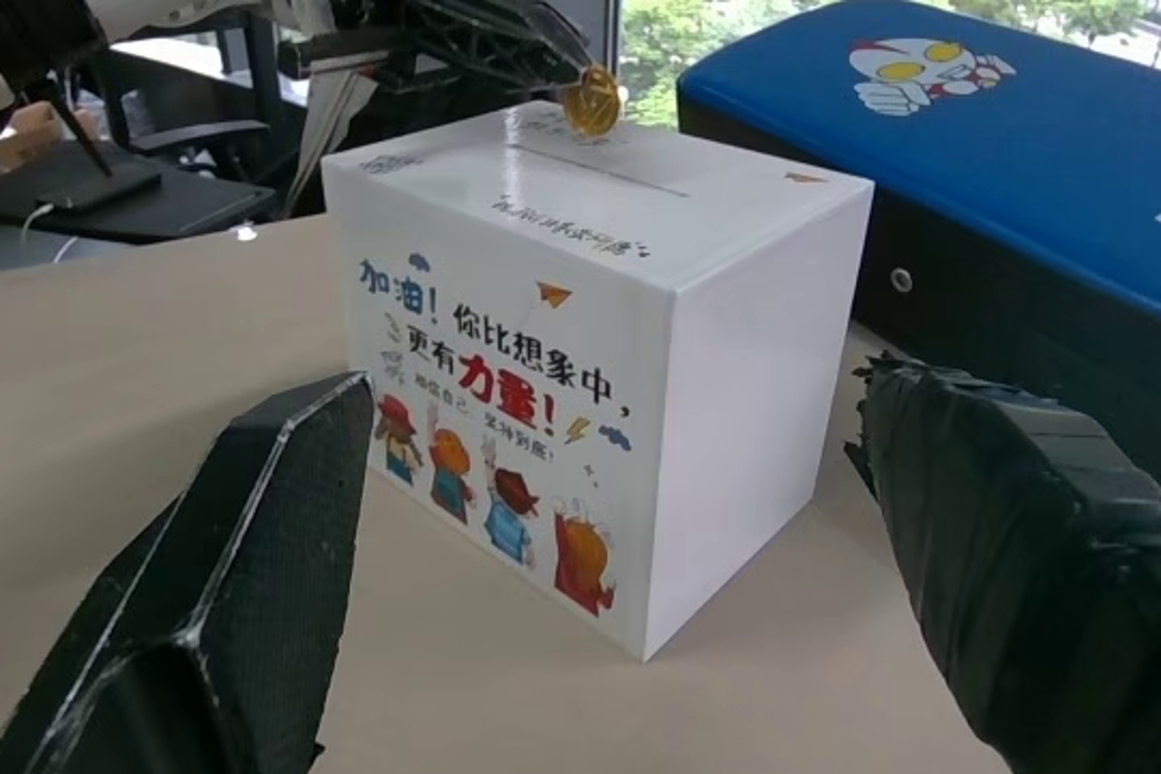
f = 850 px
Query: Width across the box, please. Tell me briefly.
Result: 0.198 metres, roughly.
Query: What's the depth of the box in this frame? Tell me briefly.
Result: Depth: 0.261 metres.
